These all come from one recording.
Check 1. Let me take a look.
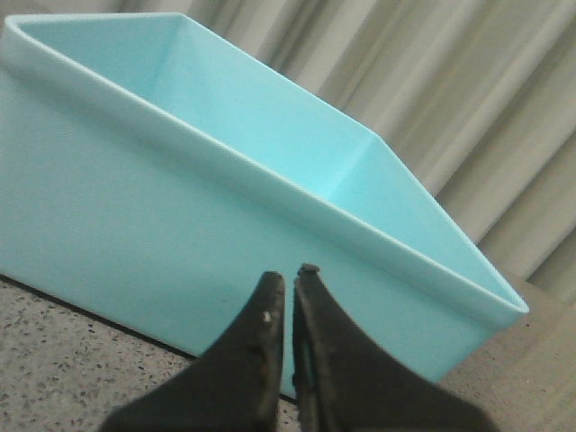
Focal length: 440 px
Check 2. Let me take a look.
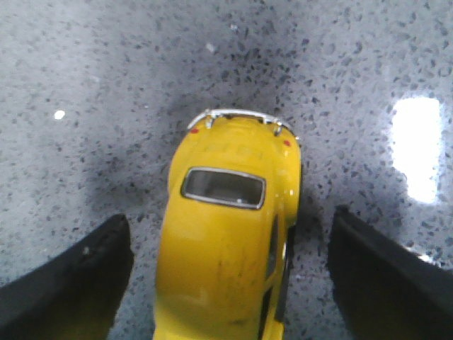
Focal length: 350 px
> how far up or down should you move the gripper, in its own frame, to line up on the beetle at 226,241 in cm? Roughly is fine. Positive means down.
-2
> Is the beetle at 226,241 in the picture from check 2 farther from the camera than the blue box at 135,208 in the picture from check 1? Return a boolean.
False
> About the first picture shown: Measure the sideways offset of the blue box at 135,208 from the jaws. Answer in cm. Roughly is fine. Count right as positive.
-6
